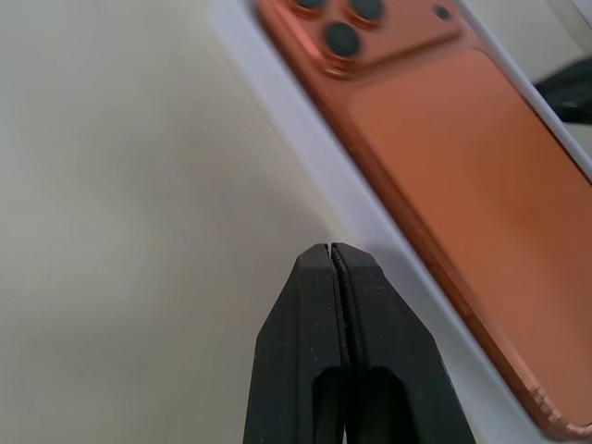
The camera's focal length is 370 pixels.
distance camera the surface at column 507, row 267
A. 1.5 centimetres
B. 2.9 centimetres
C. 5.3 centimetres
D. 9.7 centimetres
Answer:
D. 9.7 centimetres
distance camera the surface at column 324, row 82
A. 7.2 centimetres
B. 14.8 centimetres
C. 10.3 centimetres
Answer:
C. 10.3 centimetres
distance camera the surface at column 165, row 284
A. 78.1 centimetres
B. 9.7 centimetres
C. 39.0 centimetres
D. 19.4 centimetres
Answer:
B. 9.7 centimetres
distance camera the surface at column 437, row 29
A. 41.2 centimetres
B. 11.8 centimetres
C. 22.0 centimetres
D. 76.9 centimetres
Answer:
B. 11.8 centimetres
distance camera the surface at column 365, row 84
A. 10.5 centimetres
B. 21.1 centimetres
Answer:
A. 10.5 centimetres
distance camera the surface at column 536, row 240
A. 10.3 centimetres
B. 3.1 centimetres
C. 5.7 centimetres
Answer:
A. 10.3 centimetres
